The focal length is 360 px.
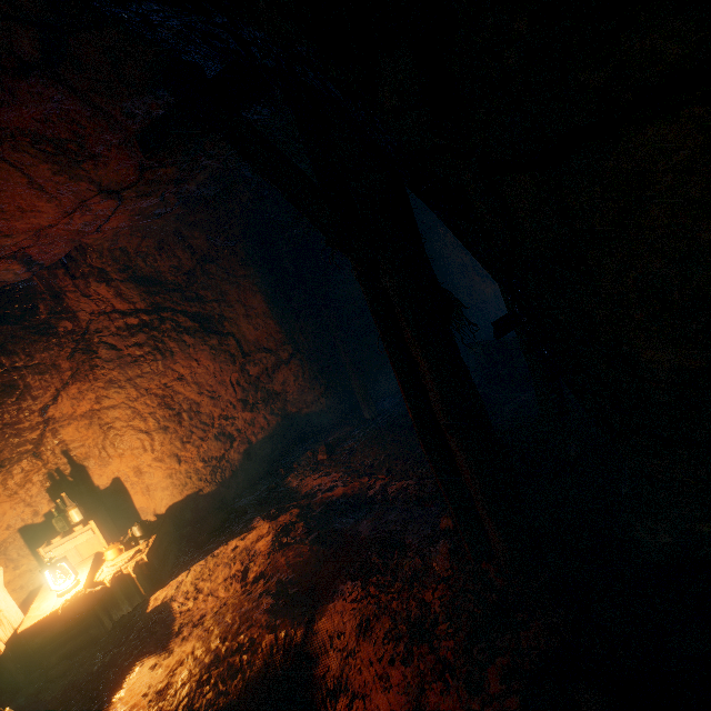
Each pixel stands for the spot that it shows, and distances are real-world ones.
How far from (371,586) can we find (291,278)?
5.45 m

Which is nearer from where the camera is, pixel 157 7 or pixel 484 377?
pixel 157 7

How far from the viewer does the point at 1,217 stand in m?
3.49

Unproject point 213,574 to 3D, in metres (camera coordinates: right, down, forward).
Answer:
(-1.70, 2.63, 4.26)

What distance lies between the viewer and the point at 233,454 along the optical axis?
658 cm

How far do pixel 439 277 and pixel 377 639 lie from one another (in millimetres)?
7961

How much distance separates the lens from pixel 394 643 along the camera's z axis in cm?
268

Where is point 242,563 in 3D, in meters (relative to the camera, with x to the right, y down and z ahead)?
(-1.34, 2.48, 4.23)

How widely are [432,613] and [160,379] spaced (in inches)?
209

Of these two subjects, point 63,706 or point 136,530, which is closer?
point 63,706

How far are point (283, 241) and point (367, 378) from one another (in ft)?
11.8

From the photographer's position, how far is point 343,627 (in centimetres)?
294

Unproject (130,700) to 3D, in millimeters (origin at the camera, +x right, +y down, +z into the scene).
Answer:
(-1859, 2850, 2938)

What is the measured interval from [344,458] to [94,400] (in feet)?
13.5

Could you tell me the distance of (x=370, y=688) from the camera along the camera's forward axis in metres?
2.47

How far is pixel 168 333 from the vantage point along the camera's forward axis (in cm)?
600

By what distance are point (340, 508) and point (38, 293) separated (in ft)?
17.9

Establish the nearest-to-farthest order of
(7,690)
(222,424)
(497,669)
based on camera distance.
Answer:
(497,669) → (7,690) → (222,424)

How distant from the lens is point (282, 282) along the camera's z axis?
7070mm

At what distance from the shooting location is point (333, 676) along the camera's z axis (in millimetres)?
2643

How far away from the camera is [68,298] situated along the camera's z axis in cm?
534

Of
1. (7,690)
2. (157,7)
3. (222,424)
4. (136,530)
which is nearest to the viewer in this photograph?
(157,7)

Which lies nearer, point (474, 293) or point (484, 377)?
point (484, 377)
